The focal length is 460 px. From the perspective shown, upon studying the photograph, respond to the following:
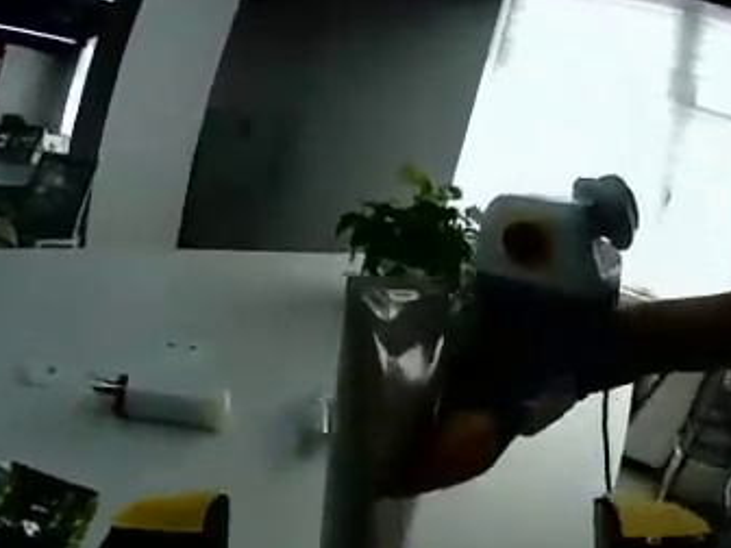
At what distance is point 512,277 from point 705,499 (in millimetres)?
2303

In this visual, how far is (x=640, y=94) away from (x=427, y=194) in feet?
5.838

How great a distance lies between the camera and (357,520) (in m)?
0.156

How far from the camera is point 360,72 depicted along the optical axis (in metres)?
3.006

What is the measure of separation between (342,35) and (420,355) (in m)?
3.448

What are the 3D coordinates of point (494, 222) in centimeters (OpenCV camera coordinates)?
(6.7, -2.7, 23.3)

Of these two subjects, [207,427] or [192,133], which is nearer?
[207,427]

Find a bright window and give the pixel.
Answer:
(625, 144)

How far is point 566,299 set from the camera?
213 mm

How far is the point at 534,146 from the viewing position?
2423 mm

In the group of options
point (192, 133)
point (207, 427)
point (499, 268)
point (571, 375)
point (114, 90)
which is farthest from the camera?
point (192, 133)

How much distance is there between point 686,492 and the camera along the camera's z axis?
5.347 ft

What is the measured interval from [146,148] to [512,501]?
2902 millimetres

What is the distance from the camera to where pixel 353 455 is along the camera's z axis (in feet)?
0.501

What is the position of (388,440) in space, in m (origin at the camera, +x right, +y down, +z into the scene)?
(0.007, 0.058, 0.153)

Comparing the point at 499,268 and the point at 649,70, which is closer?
the point at 499,268

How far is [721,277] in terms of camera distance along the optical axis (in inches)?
72.65

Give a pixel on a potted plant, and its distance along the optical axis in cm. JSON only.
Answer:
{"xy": [414, 233], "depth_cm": 109.0}

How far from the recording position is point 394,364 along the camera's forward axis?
0.151 m
